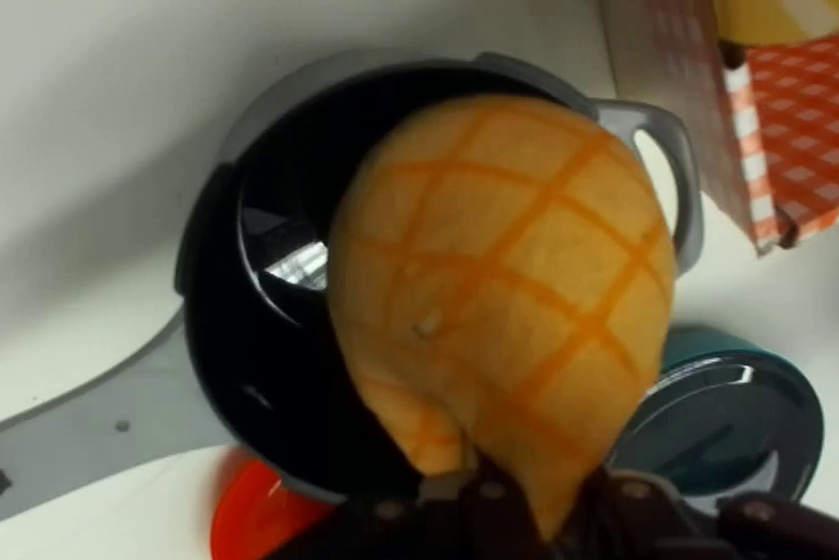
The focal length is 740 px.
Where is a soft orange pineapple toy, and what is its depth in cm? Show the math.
Position in the image: (501, 250)
Edge pixels: (398, 443), (600, 128)
Span in the image = sqrt((600 - 398)^2 + (443 - 128)^2) = 374 px
True span: about 7.4 cm
Depth = focal length * true span / span in the image = 740 * 7.4 / 374 = 14.6 cm
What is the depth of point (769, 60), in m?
0.237
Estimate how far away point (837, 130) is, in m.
0.195
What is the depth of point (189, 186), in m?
0.237
